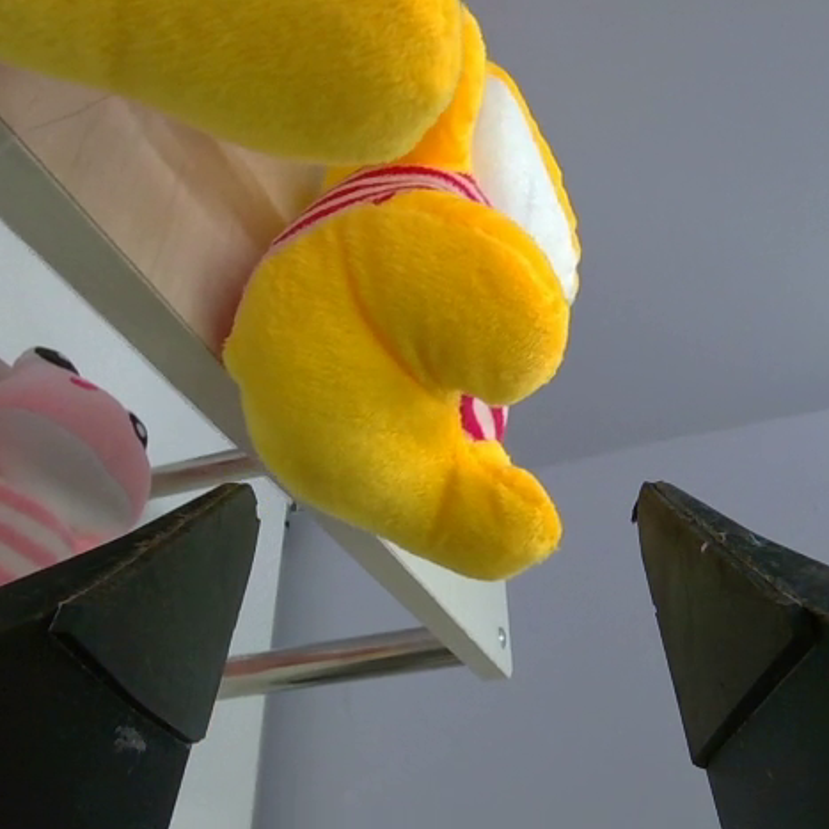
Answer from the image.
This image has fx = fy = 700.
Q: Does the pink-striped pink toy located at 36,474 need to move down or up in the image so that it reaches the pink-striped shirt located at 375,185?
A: up
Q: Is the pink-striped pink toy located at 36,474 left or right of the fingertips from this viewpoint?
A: left
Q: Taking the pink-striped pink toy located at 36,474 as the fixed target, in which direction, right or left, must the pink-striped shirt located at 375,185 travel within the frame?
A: left
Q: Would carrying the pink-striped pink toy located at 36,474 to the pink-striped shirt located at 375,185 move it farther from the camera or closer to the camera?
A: closer
